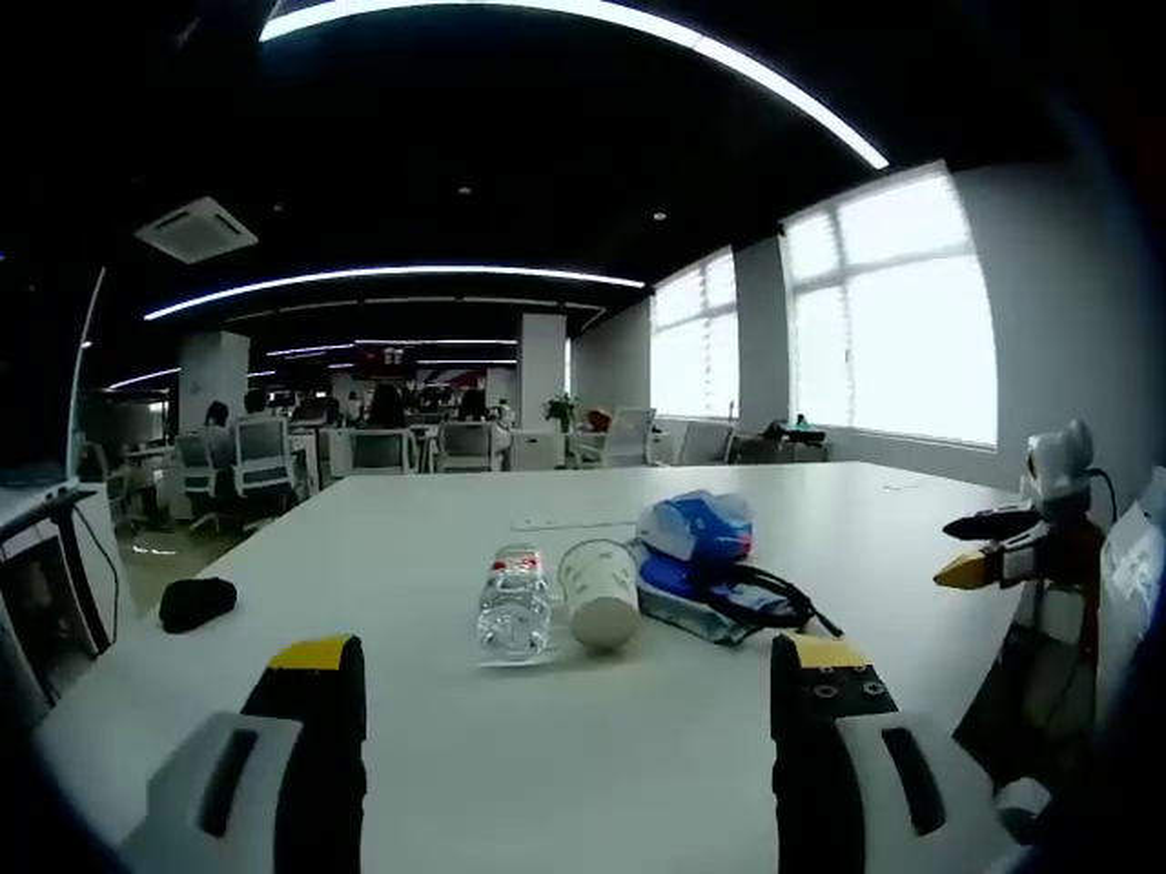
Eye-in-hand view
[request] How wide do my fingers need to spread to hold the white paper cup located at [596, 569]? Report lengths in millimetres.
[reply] 56
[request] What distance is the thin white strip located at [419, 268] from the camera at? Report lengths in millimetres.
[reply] 3477
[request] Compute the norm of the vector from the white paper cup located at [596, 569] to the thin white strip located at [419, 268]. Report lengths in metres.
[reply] 4.180
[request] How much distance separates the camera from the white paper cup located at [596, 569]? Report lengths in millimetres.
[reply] 307
